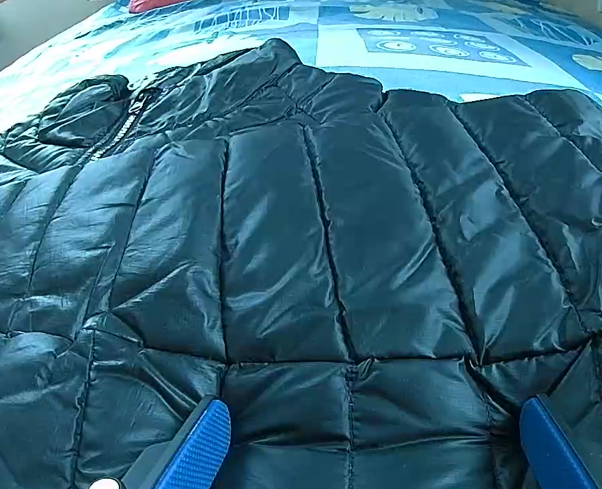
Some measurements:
How much farther from the viewer is the spot at (68, 49) than the black puffer jacket near (309, 236) (meters)?
Approx. 0.593 m
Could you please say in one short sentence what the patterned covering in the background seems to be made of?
It seems to be made of printed fabric.
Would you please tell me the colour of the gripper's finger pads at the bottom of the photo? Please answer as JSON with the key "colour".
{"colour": "blue"}
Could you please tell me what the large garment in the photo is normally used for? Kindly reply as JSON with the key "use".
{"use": "keeping the wearer warm in cold weather"}
